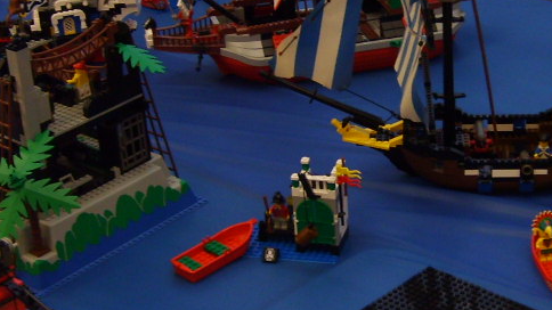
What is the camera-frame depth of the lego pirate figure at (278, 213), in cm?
131.4
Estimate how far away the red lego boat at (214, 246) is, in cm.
128.9
